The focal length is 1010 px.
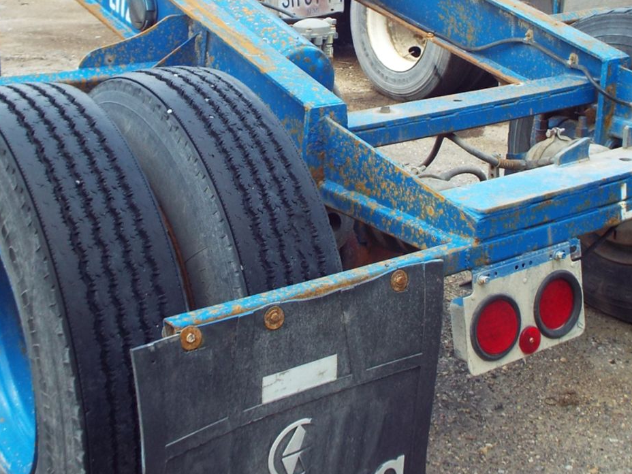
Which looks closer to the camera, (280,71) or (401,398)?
(401,398)

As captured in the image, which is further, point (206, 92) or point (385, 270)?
point (206, 92)

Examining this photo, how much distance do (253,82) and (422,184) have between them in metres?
0.78

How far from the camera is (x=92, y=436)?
2.00m

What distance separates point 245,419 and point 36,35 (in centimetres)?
800

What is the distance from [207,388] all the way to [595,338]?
7.13ft

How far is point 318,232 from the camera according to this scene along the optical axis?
88.6 inches

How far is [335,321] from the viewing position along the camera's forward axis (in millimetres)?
1894

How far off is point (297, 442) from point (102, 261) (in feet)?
1.74

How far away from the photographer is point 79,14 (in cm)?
1027

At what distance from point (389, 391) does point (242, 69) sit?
1271 mm

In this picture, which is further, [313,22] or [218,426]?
[313,22]

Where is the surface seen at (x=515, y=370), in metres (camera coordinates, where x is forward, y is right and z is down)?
(3.42, 0.68, 0.45)

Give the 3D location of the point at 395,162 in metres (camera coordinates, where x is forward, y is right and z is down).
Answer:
(2.46, 0.19, -0.18)

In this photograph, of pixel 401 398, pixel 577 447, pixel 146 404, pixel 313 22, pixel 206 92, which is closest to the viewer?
pixel 146 404

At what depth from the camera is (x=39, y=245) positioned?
6.63 ft

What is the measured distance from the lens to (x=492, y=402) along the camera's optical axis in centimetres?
322

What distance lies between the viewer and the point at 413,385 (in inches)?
81.2

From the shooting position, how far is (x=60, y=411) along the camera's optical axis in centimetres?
204

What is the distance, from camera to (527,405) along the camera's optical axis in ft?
10.5

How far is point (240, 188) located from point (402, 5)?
2139 millimetres

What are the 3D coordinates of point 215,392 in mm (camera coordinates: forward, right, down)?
(1800, -178, 275)

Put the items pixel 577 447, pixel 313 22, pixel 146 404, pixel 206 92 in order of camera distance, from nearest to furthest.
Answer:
pixel 146 404 → pixel 206 92 → pixel 577 447 → pixel 313 22
